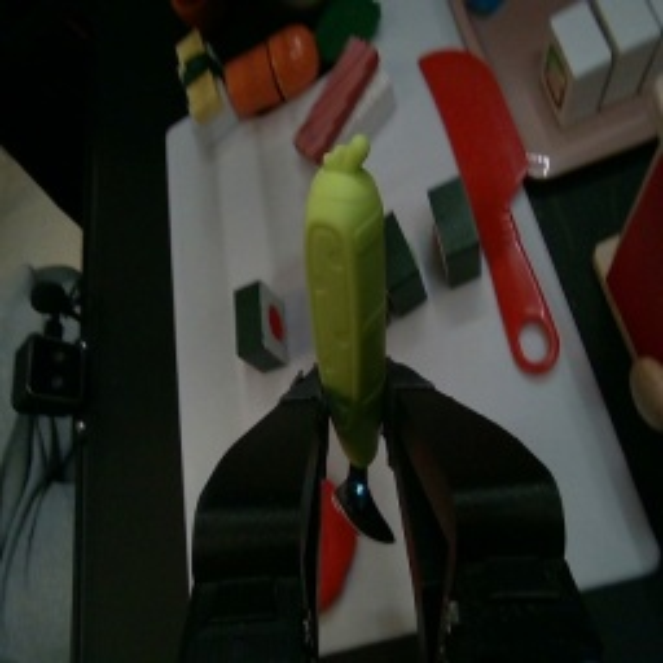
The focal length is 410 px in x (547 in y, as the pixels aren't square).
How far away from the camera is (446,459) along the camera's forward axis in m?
0.081

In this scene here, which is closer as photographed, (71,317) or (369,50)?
(369,50)

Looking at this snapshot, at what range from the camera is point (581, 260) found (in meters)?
0.232

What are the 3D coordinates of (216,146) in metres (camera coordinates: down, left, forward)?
(-0.121, 0.104, 0.357)

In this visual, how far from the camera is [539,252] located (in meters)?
0.240

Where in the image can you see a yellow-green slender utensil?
[348, 247]

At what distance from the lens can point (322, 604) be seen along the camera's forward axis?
0.757 ft

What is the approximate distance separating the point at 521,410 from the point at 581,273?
69 millimetres

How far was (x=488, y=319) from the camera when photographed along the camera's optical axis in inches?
9.53

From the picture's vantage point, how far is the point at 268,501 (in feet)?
0.240

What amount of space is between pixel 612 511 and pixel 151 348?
325 mm

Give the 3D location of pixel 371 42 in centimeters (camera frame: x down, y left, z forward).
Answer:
(-16.9, -2.9, 31.7)

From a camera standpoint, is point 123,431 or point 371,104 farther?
point 123,431

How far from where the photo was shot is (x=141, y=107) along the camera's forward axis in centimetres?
42.1

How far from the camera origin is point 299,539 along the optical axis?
7.1 cm

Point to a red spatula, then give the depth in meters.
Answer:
[493,208], 0.251 meters

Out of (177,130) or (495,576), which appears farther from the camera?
(177,130)

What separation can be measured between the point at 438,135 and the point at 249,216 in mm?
151

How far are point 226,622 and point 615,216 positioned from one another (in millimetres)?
257
